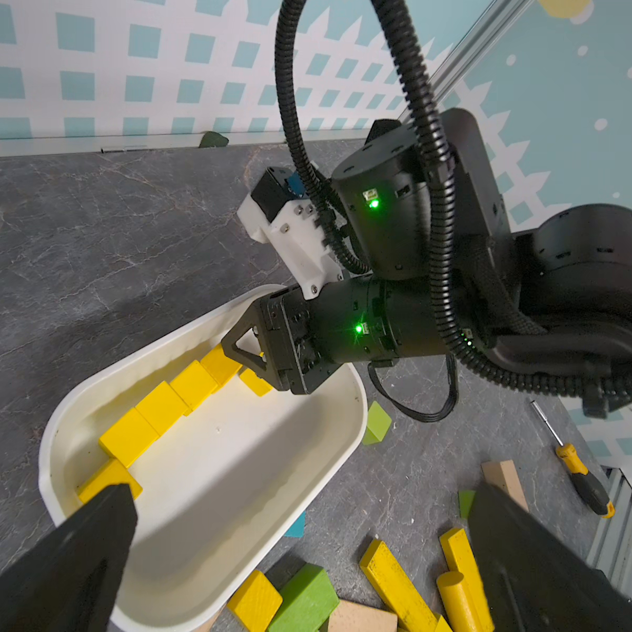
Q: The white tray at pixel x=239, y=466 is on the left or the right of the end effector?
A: Left
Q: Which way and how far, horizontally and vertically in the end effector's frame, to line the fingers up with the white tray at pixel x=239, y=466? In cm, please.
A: 5.3 cm to the left and 17.7 cm down
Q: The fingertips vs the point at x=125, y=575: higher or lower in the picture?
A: Higher
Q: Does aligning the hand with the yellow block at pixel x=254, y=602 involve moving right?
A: Nope
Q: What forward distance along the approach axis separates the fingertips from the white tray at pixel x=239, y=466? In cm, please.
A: 16.2 cm
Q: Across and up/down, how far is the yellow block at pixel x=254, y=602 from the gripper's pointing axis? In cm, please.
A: 3.4 cm to the left and 21.6 cm down
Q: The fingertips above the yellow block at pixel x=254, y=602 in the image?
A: Yep
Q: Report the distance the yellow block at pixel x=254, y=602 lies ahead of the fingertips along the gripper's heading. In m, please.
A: 0.080 m
